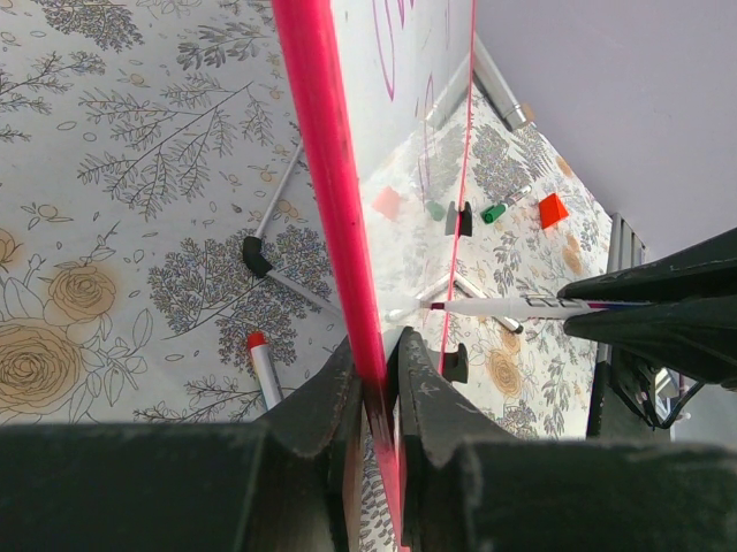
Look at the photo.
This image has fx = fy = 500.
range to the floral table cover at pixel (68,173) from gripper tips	0.201 m
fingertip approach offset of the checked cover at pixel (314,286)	Not found
